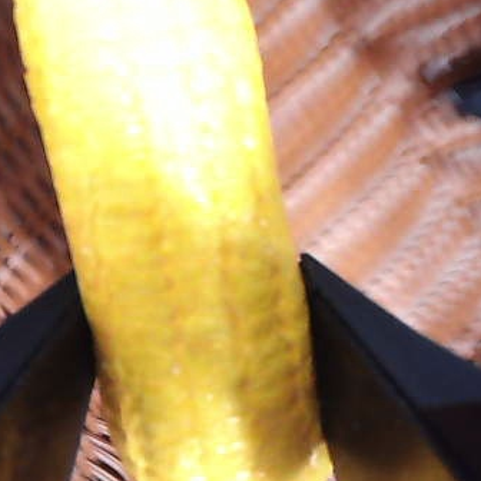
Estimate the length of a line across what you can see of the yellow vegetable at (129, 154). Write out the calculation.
True size ≈ 3.5 cm
Opposite edges: (51, 169), (269, 128)
Size in the image = sqrt((269 - 51)^2 + (169 - 128)^2) = 222 px
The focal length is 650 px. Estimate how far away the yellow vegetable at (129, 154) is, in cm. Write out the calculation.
Depth = focal length * true size / size in the image = 650 * 3.5 / 222 = 10.2 cm
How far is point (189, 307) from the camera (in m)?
0.097
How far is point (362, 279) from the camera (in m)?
0.207
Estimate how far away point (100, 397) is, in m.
0.080
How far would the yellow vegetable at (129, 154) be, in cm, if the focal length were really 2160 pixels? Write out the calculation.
Depth = focal length * true size / size in the image = 2160 * 3.5 / 222 = 34.1 cm
